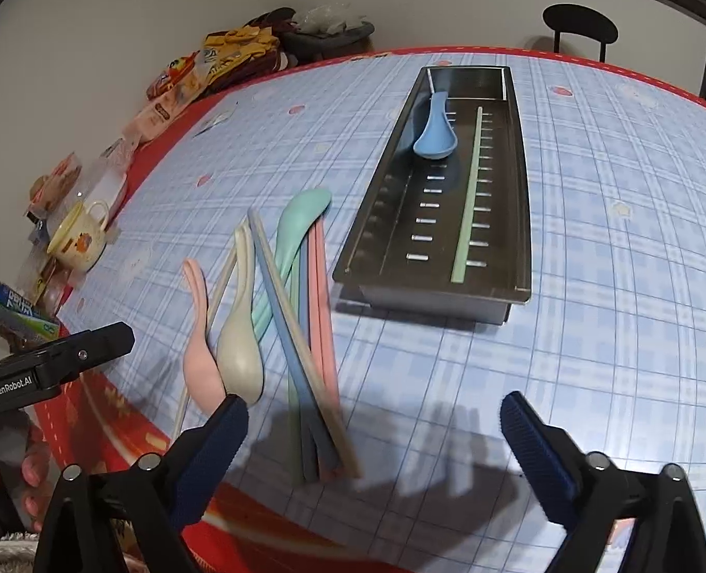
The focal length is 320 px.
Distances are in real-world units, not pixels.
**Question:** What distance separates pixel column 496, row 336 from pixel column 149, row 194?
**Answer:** around 52.5 cm

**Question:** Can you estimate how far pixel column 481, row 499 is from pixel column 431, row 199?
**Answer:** around 19.7 cm

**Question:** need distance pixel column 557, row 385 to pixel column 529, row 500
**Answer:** around 6.1 cm

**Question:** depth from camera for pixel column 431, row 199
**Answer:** around 22.4 cm

